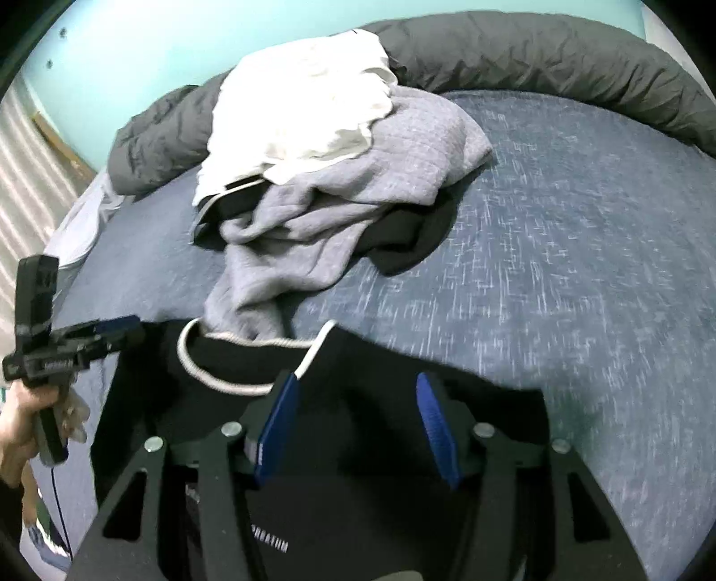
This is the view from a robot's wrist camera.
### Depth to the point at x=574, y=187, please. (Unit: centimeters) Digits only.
20.7

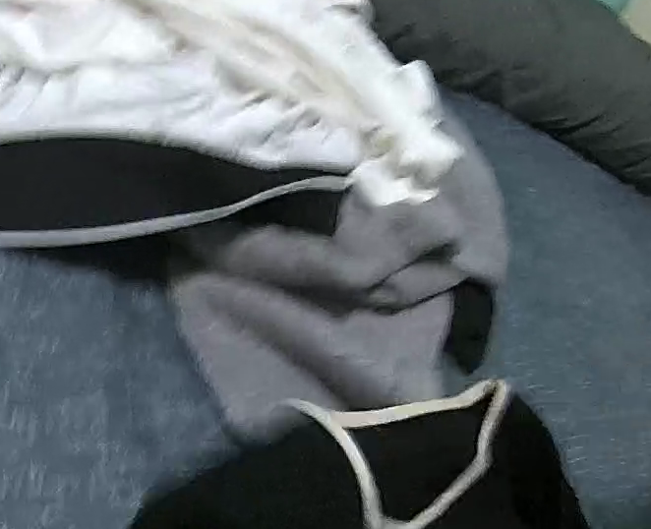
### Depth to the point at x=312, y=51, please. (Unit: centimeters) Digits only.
32.4

